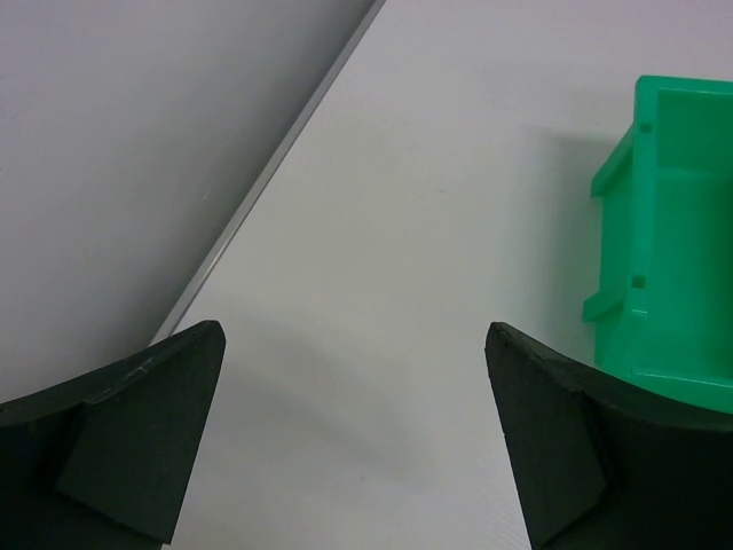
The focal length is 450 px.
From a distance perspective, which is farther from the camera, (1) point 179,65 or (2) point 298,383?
(1) point 179,65

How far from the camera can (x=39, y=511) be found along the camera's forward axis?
6.9 centimetres

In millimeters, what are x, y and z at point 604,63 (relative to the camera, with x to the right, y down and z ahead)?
(182, -168, 342)

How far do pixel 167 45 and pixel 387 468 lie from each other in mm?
337

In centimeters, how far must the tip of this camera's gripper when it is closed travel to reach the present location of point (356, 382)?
15.4

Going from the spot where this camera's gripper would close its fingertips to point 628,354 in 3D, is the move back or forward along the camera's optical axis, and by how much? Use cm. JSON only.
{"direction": "forward", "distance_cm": 7.8}

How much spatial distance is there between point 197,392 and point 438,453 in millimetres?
189

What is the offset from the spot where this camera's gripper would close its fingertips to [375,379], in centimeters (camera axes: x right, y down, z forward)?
(1.0, 4.8, 14.4)

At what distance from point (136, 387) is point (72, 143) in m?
0.28

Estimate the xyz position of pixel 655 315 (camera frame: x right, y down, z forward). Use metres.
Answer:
(0.181, 0.022, 0.280)

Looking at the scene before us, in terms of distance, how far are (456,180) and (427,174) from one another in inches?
0.85

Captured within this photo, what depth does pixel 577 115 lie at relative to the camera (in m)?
0.33

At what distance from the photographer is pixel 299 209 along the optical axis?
339mm

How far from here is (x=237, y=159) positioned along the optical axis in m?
0.46

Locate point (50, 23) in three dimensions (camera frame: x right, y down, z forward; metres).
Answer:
(-0.185, -0.149, 0.257)

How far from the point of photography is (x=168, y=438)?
0.11 m

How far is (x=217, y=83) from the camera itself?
38.6cm

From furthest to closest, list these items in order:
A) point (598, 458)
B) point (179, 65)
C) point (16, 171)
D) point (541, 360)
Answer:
point (179, 65) > point (16, 171) > point (541, 360) > point (598, 458)

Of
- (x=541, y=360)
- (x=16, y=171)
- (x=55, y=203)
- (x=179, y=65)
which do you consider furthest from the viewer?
(x=179, y=65)

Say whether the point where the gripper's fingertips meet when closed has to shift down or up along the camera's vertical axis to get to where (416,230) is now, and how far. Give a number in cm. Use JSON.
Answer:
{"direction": "up", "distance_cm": 5.2}

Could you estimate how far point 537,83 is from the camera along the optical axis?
34.5 centimetres

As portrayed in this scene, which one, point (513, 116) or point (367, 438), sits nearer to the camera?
point (367, 438)

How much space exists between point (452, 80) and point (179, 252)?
30.2 centimetres

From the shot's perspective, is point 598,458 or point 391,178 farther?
point 391,178

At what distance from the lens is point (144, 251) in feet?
1.32

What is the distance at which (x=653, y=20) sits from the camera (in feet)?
1.14

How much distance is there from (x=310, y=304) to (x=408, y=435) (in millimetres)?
110
